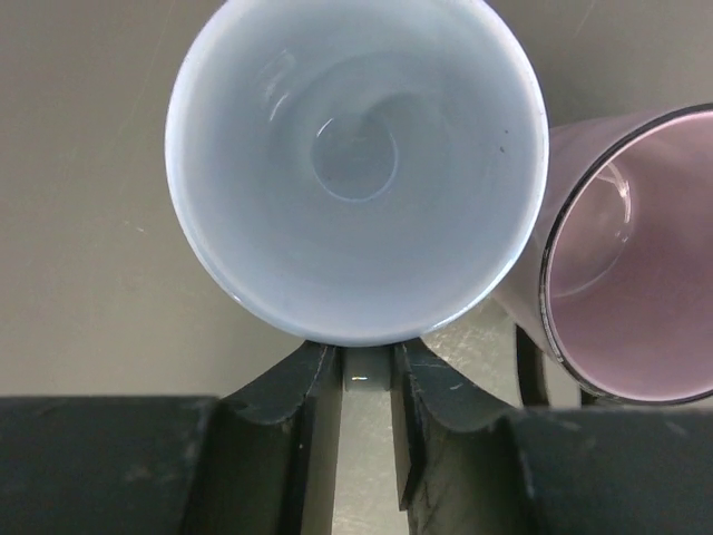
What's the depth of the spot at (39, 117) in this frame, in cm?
17.6cm
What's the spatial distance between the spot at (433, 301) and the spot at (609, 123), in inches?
3.1in
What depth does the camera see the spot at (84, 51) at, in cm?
17.1cm
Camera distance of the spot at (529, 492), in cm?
3.0cm
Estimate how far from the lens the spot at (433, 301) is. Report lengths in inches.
4.4in
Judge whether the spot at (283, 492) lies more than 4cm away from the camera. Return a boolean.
true
